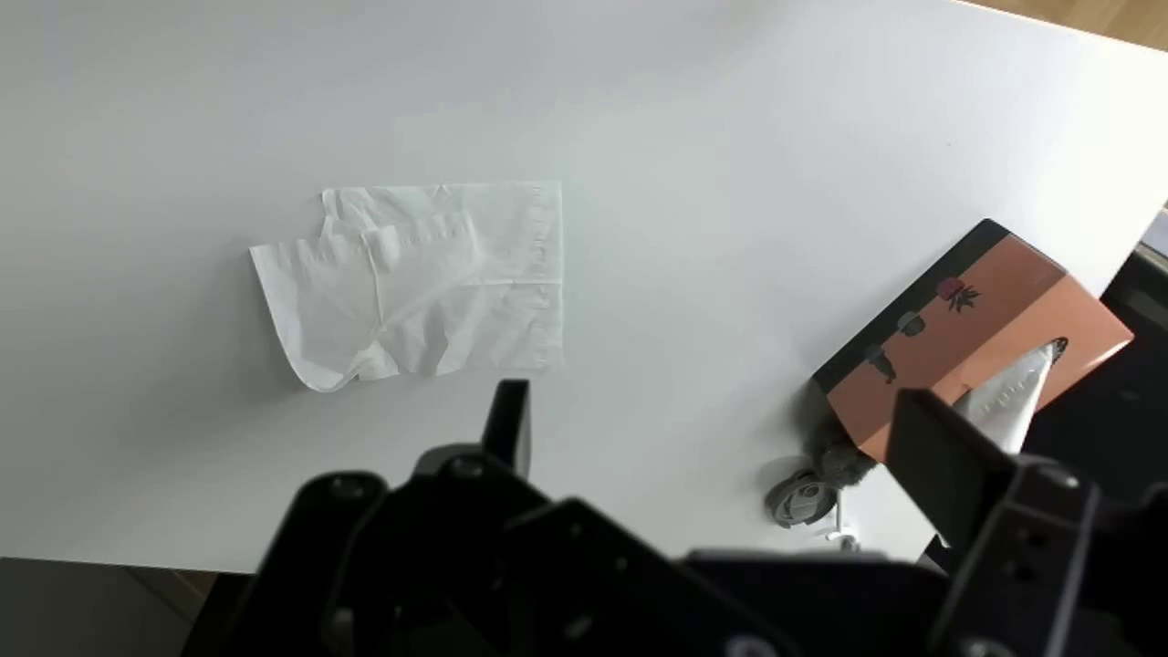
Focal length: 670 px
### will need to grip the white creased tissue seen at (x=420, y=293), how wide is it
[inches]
Around 11.1in.

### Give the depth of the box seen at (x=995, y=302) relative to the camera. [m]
Around 0.610m.

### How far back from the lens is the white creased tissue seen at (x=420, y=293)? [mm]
Around 658mm.

